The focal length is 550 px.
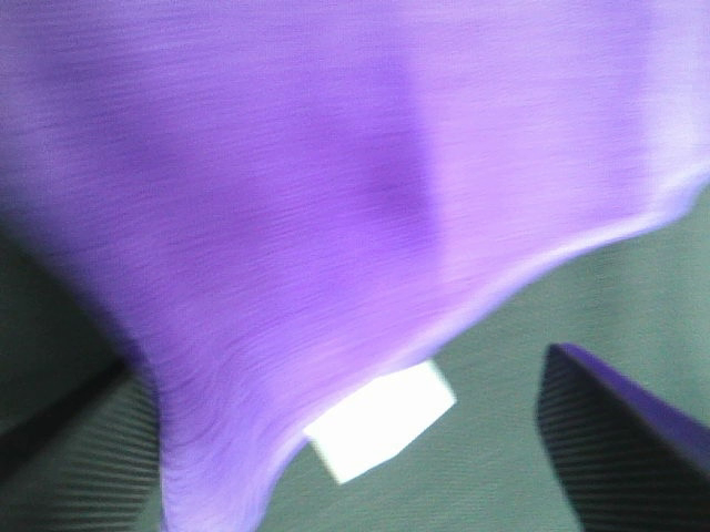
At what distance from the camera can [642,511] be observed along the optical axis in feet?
0.286

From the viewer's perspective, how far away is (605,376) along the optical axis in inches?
3.99

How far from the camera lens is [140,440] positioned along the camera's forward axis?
0.355 ft

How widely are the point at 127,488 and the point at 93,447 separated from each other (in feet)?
0.054

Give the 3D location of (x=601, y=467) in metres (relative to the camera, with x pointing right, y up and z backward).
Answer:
(0.045, -0.041, -0.100)

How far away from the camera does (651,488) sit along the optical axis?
0.085m

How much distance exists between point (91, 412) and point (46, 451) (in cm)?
1.3

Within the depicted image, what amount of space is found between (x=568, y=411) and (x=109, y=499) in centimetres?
8.8

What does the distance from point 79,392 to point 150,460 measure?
0.097 feet

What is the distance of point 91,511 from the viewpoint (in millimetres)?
92

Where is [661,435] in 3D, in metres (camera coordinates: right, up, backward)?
(0.046, -0.029, -0.083)

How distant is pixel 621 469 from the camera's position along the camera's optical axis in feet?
0.306

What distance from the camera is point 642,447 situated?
0.287ft

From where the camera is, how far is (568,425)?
11.1 centimetres

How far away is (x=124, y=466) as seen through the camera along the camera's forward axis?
0.103m

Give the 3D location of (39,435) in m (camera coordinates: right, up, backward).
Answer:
(-0.046, -0.028, -0.081)

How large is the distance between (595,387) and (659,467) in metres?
0.019

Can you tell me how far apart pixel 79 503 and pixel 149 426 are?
2.8cm
